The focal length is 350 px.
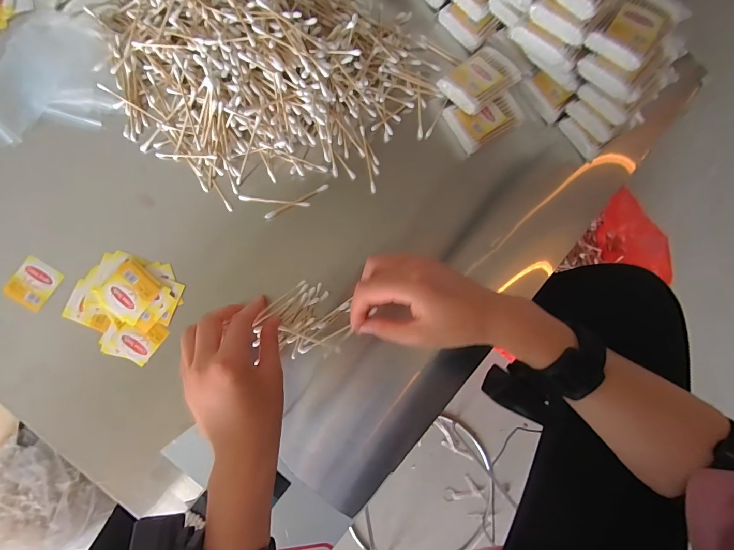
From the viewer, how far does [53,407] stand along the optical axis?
1.139 ft

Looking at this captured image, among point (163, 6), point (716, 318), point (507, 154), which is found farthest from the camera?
point (716, 318)

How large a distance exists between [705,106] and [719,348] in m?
0.71

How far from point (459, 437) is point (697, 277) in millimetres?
1068

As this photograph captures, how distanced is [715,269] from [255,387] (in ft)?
4.89

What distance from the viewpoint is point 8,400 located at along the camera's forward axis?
13.01 inches

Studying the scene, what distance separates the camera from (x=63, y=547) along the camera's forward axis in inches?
22.27

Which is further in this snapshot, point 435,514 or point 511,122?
point 435,514

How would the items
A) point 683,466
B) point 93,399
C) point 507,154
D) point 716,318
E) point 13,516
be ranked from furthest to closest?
point 716,318 > point 13,516 > point 507,154 > point 93,399 > point 683,466

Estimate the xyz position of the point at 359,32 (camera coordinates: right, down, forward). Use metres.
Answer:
(-0.008, -0.249, 0.355)

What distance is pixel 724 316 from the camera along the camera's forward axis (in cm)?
103.6

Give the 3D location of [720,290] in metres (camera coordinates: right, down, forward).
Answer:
(1.117, 0.049, 1.093)

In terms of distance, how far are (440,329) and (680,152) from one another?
1.37m

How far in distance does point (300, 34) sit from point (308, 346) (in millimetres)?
289

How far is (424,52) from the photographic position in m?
0.39

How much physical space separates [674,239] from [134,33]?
1.77 metres

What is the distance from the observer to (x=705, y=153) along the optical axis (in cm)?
104.5

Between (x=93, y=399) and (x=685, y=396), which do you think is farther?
(x=93, y=399)

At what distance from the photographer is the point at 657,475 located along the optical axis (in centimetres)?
27.2

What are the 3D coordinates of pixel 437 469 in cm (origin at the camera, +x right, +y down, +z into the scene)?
(16.9, 46.4, 82.4)

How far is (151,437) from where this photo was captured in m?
0.38

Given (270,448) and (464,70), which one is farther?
(464,70)

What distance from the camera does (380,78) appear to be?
0.37 m
